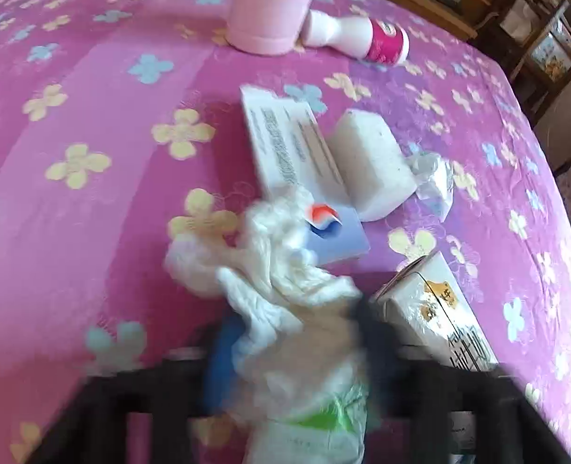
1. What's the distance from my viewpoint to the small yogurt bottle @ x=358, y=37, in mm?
229 millimetres
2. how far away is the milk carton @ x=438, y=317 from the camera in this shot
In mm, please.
117 millimetres
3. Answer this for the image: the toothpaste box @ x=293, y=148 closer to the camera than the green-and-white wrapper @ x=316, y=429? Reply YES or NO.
NO
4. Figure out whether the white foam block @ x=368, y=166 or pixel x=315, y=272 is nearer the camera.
Pixel x=315, y=272
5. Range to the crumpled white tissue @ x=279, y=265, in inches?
4.6 inches
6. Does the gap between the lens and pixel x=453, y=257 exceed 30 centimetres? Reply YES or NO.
NO
